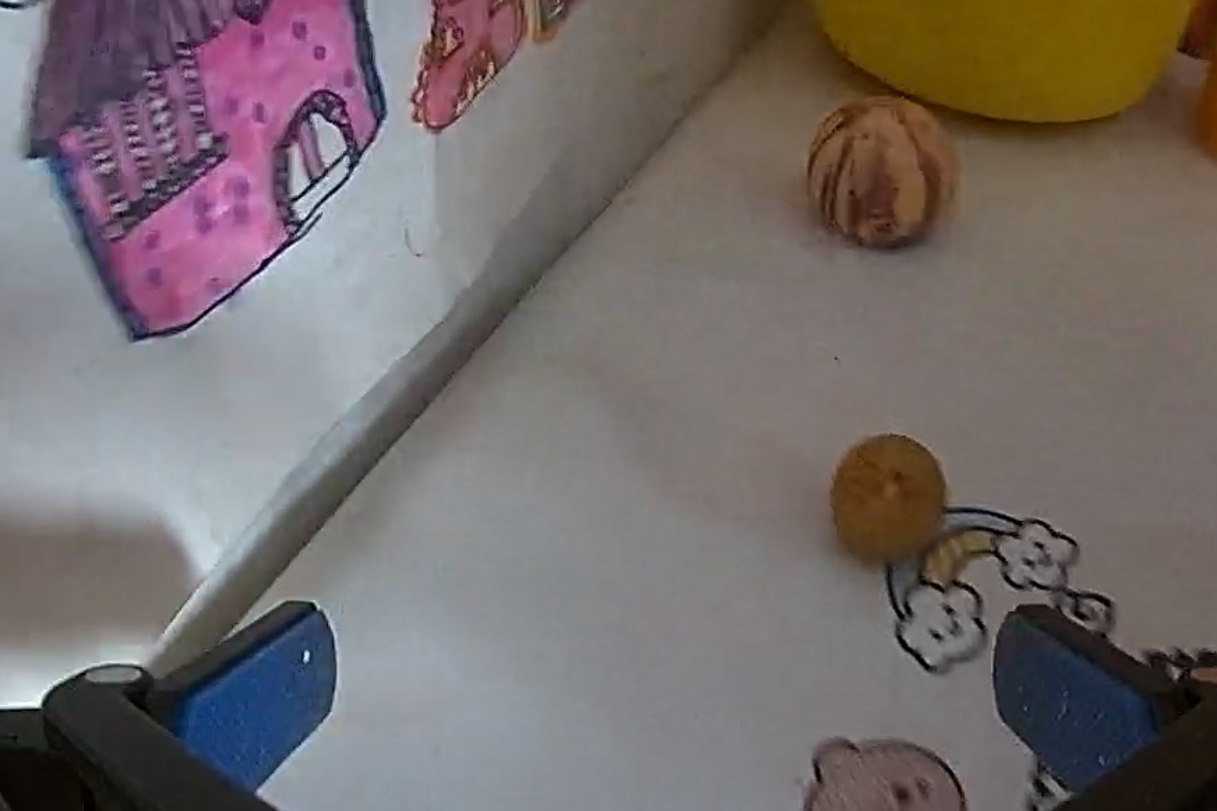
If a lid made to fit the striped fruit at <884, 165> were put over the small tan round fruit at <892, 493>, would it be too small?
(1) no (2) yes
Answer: 1
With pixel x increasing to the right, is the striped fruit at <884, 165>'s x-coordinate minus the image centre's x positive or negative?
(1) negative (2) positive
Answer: 2
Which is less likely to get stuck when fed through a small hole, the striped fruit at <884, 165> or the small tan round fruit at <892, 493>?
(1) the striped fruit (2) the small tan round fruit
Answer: 2
